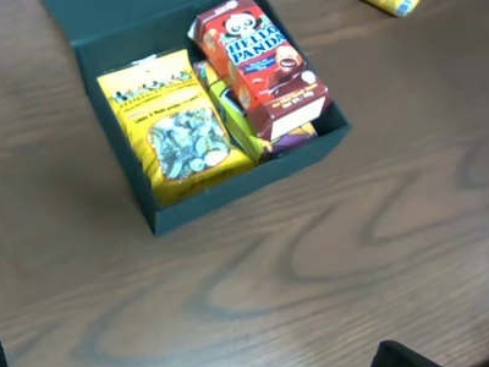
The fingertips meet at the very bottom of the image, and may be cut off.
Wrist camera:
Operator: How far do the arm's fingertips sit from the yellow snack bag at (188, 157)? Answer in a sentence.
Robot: Distance from the claw tips to the yellow snack bag at (188, 157) is estimated at 31.0 cm.
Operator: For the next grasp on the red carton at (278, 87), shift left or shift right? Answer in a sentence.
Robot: To line up with the red carton, the gripper must shift right.
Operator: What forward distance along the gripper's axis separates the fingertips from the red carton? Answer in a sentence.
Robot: Counting only the direction the gripper points, the red carton is ahead of the jaw tips by 29.4 cm.
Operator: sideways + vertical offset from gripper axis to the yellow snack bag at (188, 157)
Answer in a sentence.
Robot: The alignment correction needed for the yellow snack bag at (188, 157) in the tool frame is 0.3 cm to the right and 4.3 cm down.
